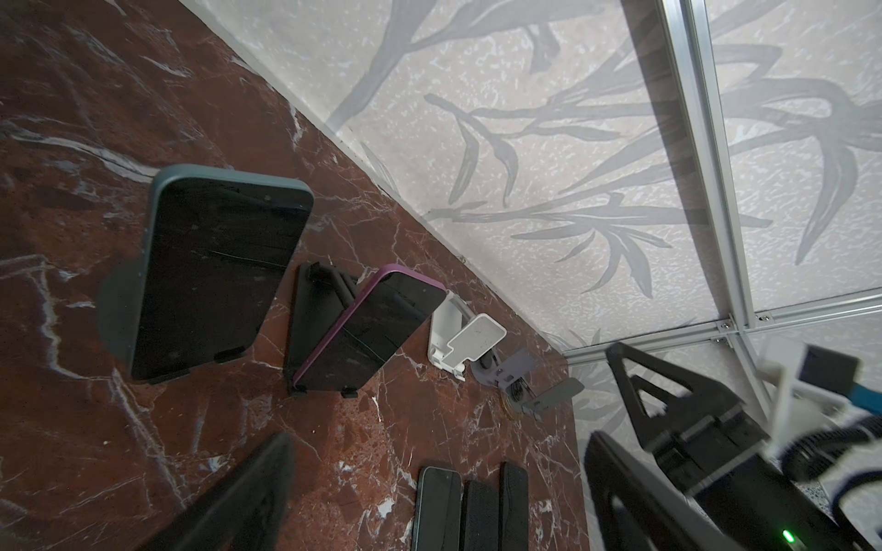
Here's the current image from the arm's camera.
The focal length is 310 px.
[request] Suppose someone insists the dark phone at pixel <439, 490> is not closer to the camera than the purple phone at pixel <399, 297>. Are they right or wrong?
[reply] right
[request] Using top-left origin pixel coordinates, which of the purple phone at pixel <399, 297> or the dark phone at pixel <439, 490> has the minimum vertical coordinate?
[reply] the purple phone
